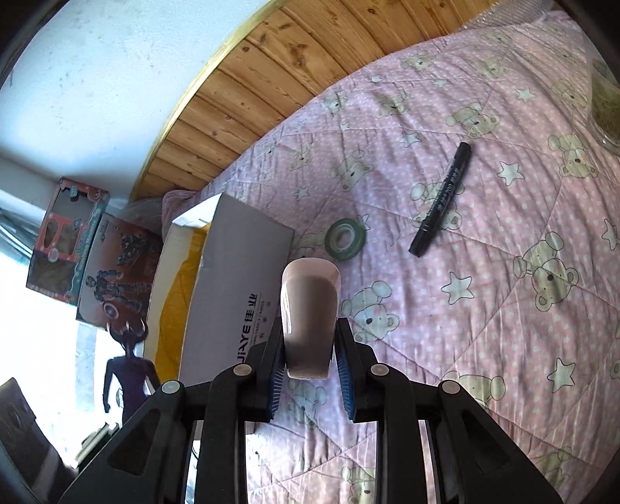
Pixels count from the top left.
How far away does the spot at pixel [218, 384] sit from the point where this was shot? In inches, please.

around 2.7 inches

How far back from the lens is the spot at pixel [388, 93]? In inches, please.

around 11.3 inches

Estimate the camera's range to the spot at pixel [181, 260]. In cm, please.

around 40.9 centimeters

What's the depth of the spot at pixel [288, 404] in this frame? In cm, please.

around 25.0 centimeters

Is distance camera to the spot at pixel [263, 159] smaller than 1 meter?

yes

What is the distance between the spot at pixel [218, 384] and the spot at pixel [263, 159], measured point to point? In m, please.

around 0.493 meters

